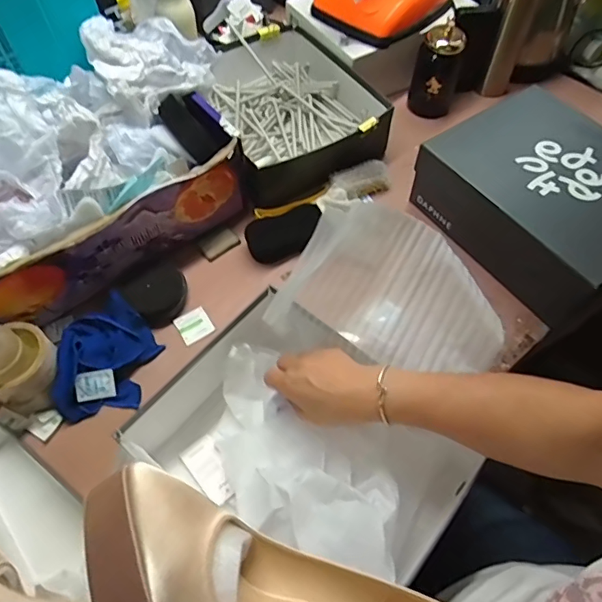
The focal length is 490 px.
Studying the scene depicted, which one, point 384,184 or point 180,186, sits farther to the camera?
point 384,184

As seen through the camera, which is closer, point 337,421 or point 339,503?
point 339,503

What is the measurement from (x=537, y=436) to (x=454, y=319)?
0.146 metres

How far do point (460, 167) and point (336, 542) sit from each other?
48.6 centimetres

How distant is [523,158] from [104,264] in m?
0.593

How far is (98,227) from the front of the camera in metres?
0.587

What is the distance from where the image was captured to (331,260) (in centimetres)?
54.4

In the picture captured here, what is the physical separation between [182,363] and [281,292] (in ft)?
0.589

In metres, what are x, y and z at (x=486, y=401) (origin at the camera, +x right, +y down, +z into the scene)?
(0.160, 0.086, 0.427)

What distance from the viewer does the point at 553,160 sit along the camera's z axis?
67.5 centimetres

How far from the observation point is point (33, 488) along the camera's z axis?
0.576 metres

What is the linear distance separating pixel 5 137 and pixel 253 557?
532 mm

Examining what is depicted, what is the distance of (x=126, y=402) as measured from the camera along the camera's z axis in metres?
0.615

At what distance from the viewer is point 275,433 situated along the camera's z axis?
0.535 metres

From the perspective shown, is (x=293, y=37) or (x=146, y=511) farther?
(x=293, y=37)

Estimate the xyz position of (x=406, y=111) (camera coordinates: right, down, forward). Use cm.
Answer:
(19.9, -35.7, 91.2)

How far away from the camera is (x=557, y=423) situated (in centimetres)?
40.3

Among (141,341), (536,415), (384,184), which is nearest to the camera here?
(536,415)

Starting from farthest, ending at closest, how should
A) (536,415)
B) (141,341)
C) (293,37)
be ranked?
(293,37), (141,341), (536,415)

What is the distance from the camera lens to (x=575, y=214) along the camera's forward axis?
2.071 ft

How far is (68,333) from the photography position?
62.5 centimetres

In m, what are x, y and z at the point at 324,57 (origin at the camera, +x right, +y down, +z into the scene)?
(0.042, -0.431, 0.851)

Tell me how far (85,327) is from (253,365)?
0.767 ft
